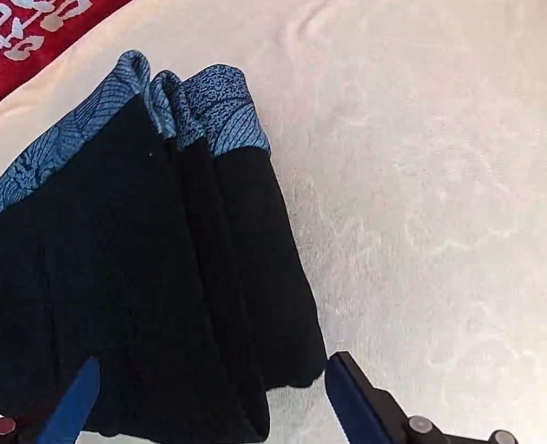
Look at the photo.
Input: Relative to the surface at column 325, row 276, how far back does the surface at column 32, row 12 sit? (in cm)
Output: 5.9 centimetres
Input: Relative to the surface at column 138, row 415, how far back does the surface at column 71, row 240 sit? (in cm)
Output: 2.3 centimetres
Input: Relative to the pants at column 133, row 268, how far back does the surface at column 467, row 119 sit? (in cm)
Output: 4.0 centimetres
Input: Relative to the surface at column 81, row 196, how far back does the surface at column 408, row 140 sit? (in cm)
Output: 3.2 centimetres
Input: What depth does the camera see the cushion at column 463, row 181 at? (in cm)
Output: 17.4 centimetres
